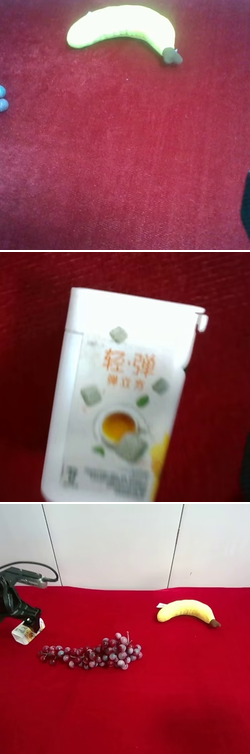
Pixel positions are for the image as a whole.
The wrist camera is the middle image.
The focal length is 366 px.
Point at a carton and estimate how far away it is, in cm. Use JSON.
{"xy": [120, 406], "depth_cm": 12.2}
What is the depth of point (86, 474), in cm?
12.8
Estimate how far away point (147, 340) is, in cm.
11.6
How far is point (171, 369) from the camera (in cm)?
11.8
